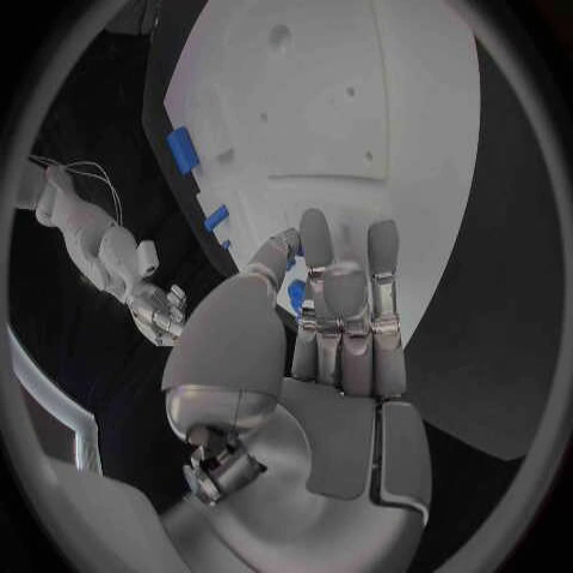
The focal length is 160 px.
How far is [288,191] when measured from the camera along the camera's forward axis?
136 mm

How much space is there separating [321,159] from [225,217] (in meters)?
0.178

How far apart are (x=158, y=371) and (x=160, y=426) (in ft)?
1.008

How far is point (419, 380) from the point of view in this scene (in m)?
0.169

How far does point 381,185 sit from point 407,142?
2.9 cm

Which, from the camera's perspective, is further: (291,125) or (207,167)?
(207,167)

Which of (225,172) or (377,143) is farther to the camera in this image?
(225,172)

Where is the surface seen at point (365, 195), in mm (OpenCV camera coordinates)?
(52, -50, 97)

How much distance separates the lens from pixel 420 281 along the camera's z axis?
107 millimetres

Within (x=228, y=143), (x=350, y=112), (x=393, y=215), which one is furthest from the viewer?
(x=228, y=143)

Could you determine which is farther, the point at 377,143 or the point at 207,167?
the point at 207,167

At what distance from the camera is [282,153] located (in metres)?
0.113

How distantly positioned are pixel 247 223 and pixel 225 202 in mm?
53

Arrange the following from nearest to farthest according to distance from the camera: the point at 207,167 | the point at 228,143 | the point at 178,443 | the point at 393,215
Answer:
the point at 393,215
the point at 228,143
the point at 207,167
the point at 178,443

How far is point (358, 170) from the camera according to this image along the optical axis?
0.087 metres

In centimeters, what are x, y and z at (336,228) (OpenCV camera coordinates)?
(3.8, -3.9, 12.8)

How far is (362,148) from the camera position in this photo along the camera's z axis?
78 millimetres

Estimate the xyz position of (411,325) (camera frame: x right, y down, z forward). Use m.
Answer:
(0.124, 0.031, 0.138)

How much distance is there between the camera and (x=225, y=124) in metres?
0.125

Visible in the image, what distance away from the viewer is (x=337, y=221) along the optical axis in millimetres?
124

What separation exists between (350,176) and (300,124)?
0.146ft

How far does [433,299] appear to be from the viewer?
109mm

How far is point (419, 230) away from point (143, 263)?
39.3cm
